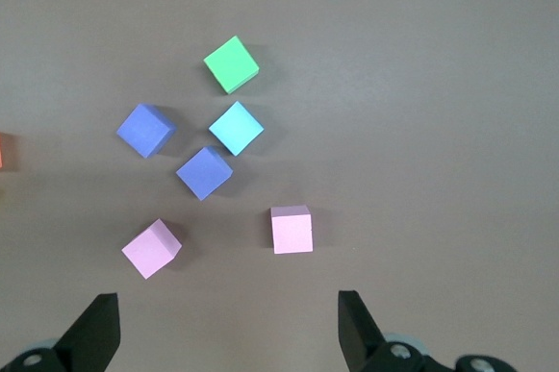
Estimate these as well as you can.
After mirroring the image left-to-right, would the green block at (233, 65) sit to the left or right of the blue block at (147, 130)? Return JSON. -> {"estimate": "left"}
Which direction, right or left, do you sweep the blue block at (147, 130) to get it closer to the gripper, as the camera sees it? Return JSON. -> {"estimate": "right"}
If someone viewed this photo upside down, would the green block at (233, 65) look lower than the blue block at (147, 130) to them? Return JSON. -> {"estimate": "yes"}
